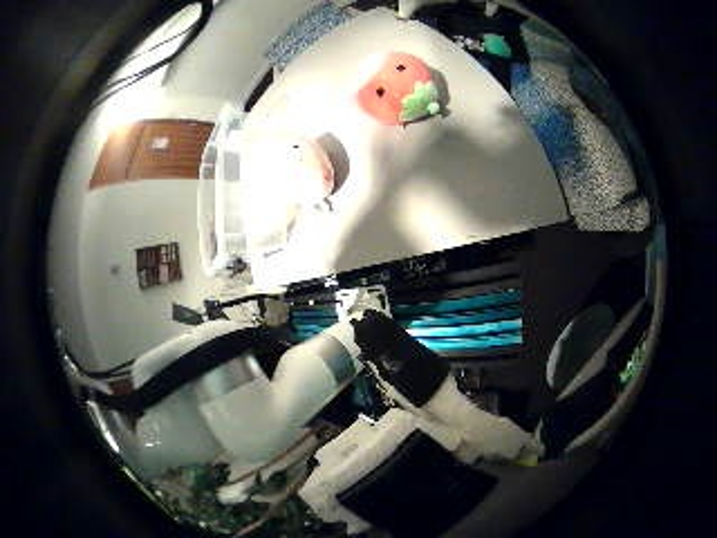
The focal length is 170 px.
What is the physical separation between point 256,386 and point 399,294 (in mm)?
274

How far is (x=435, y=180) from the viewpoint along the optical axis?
0.210 meters

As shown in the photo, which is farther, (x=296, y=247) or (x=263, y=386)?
(x=296, y=247)

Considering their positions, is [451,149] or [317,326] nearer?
[451,149]

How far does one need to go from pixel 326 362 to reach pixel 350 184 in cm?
29.4

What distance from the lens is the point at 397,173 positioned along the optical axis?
240 mm

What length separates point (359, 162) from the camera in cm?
27.5

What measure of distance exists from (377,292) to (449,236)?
0.172m

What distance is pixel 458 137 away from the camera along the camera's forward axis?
178 mm

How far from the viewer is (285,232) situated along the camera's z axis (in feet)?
1.357

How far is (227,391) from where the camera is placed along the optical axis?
0.430ft

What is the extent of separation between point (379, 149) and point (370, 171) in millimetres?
43

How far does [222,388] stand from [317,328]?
35.0 cm

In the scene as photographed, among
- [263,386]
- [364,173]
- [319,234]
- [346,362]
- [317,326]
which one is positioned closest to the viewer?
[263,386]

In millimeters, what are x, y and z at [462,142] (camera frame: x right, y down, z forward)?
(152, -173, 176)

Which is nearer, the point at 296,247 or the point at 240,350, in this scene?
the point at 240,350

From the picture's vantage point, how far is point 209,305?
1228 mm

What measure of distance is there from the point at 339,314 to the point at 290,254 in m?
0.201

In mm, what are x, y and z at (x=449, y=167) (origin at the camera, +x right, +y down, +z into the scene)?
(133, -138, 196)

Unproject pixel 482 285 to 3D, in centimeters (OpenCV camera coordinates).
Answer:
(20.3, 3.3, 22.5)

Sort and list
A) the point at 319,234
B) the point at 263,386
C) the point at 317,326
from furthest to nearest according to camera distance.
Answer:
the point at 317,326 → the point at 319,234 → the point at 263,386

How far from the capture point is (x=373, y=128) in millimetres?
248

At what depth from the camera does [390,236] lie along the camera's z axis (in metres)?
0.264
